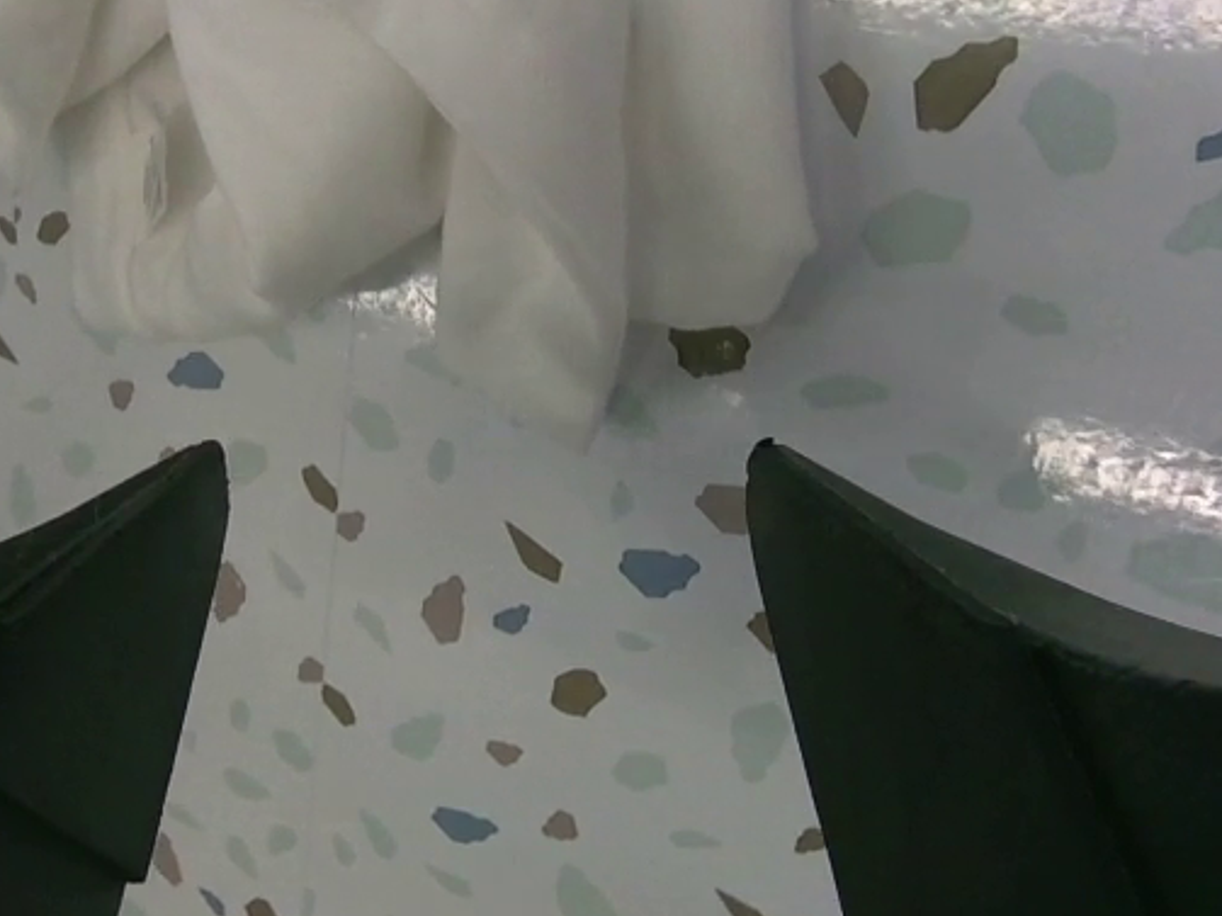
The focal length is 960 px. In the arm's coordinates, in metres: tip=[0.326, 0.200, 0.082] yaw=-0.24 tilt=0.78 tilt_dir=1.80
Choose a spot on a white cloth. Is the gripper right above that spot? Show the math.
White cloth: pixel (319, 10)
Spot straight below the gripper: (619, 376)
Gap right in the picture ~ -0.037 m
Gap up in the picture ~ 0.073 m
Picture right, in the arm's axes = (cos(yaw), sin(yaw)) = (cos(-0.24), sin(-0.24)) = (0.971, -0.238)
Picture up, in the arm's axes = (-sin(yaw), cos(yaw)) = (0.238, 0.971)
Move = gap right * picture right + gap up * picture up = -0.037 * (0.971, -0.238) + 0.073 * (0.238, 0.971) = (-0.019, 0.080) m
Goal = tip + move = (0.326, 0.200) + (-0.019, 0.080) = (0.307, 0.280) m
Length of the move = sqrt((-0.019)**2 + 0.080**2) = 0.082 m
Lined up (within 0.02 m)? 0.082 >= 0.02, so no
